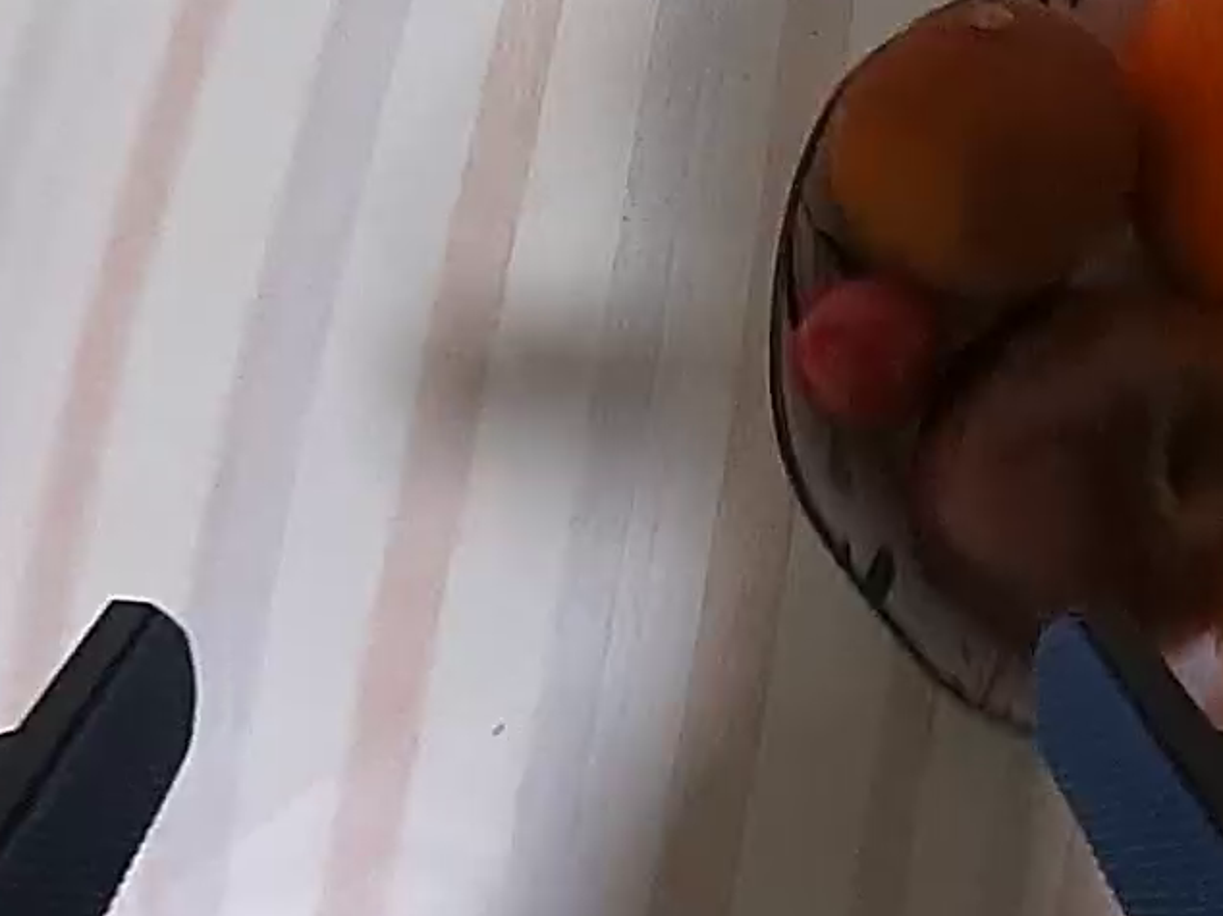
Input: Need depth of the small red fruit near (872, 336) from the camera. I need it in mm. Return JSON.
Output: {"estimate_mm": 195}
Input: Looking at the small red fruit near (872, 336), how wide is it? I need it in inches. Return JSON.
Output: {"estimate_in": 1.0}
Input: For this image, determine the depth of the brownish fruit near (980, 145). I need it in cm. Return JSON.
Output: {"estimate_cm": 18.0}
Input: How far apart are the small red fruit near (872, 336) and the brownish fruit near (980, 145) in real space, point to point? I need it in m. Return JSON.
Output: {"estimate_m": 0.037}
